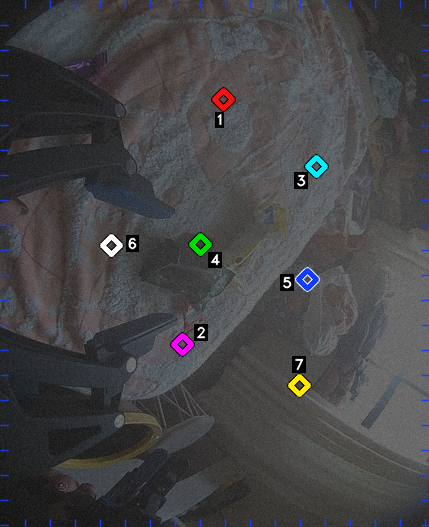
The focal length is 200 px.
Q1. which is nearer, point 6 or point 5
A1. Point 6 is nearer the lens.

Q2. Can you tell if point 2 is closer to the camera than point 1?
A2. no

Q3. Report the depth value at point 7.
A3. It's 0.995 m away.

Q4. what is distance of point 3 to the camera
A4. Roughly 0.269 m from the viewpoint.

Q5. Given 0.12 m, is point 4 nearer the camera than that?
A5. no

